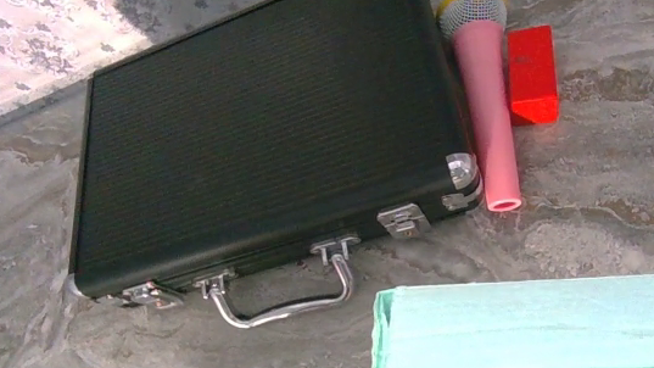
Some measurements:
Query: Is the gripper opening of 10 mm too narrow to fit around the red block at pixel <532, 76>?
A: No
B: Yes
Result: B
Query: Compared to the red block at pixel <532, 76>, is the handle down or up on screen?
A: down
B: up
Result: A
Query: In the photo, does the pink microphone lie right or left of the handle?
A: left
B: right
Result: B
